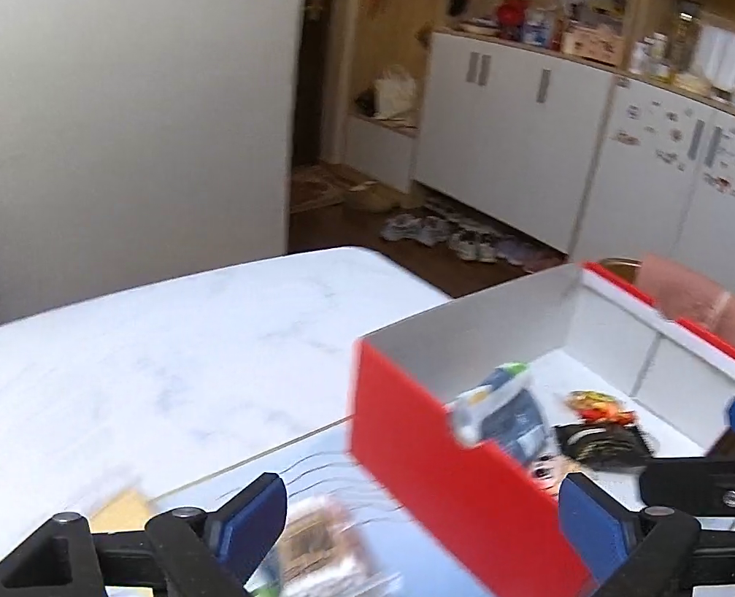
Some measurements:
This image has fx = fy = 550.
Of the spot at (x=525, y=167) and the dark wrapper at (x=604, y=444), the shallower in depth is the dark wrapper at (x=604, y=444).
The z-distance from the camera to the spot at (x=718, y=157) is 1.5 metres.
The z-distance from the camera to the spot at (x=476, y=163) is 2.4 metres.
